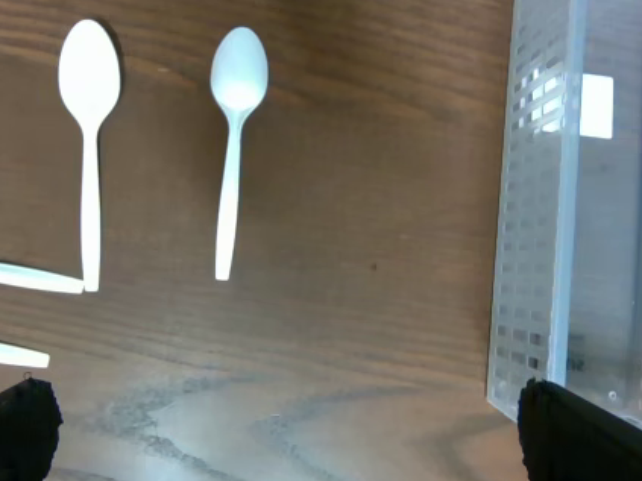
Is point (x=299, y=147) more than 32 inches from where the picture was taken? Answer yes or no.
No
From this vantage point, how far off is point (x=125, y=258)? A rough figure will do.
12 inches
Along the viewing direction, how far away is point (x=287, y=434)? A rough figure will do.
12 inches
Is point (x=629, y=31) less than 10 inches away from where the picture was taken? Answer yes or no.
No
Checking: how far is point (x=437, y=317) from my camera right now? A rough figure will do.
13 inches
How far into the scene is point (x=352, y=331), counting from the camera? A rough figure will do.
13 inches
